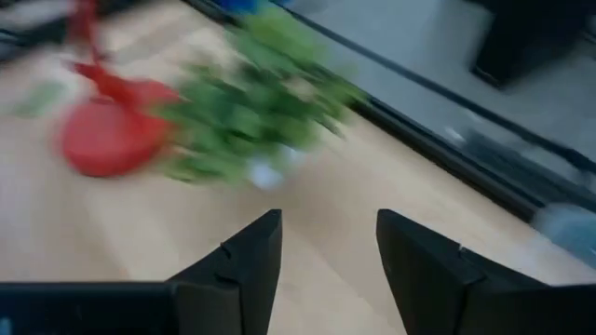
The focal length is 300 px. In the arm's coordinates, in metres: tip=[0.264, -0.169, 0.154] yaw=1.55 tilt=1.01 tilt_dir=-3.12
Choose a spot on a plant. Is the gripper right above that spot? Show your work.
Plant: at (255, 106)
Spot straight below the gripper: (327, 317)
Error right in the image ≈ -0.043 m
Error up in the image ≈ 0.104 m
Image right, in the arm's axes = (cos(yaw), sin(yaw)) = (cos(1.55), sin(1.55)) = (0.021, 1.000)
Image up, in the arm's axes = (-sin(yaw), cos(yaw)) = (-1.000, 0.021)
Move = error right * image right + error up * image up = -0.043 * (0.021, 1.000) + 0.104 * (-1.000, 0.021) = (-0.105, -0.041) m
New position = tip + move = (0.264, -0.169) + (-0.105, -0.041) = (0.159, -0.210) m
Length of the move = sqrt((-0.105)^2 + (-0.041)^2) = 0.113 m
Lined up (within 0.02 m)? 0.113 >= 0.02, so no
